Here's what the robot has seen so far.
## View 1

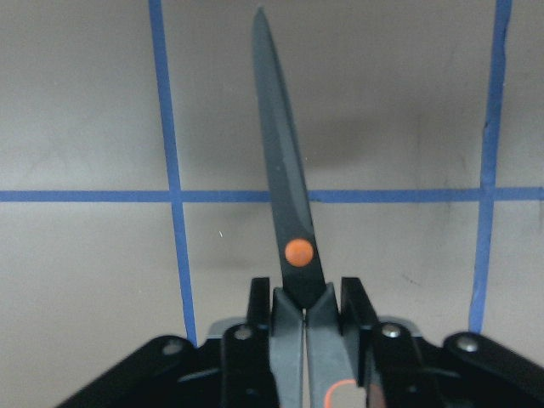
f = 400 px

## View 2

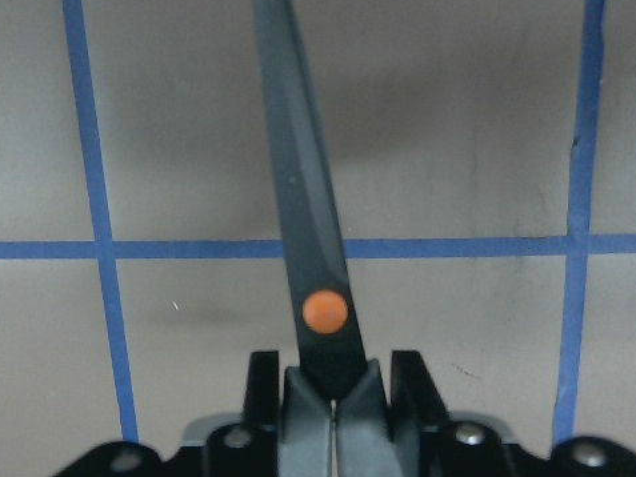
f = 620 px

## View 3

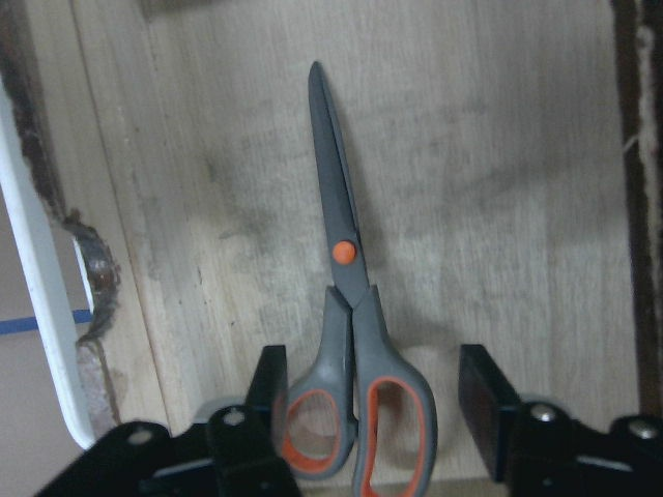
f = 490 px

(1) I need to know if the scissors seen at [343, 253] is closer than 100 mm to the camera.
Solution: No.
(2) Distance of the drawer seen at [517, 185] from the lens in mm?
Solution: 210
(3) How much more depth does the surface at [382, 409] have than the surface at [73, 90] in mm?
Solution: 65
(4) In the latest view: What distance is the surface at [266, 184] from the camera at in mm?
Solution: 212
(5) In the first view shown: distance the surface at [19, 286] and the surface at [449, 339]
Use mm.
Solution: 378
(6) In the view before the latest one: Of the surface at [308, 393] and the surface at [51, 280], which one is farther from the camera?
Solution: surface at [51, 280]
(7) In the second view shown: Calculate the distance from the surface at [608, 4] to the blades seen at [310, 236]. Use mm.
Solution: 213
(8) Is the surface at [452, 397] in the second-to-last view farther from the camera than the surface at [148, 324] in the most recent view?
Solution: Yes.
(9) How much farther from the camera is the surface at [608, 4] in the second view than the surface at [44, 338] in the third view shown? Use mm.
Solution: 68
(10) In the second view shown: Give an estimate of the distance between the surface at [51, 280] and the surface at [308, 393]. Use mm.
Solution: 231
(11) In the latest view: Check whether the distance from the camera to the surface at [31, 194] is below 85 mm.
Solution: No.
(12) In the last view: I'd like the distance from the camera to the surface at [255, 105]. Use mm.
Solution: 206
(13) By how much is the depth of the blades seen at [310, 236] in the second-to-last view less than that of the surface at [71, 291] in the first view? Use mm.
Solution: 215
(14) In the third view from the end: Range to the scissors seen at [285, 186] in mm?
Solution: 135
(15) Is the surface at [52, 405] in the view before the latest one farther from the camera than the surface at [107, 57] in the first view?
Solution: Yes.
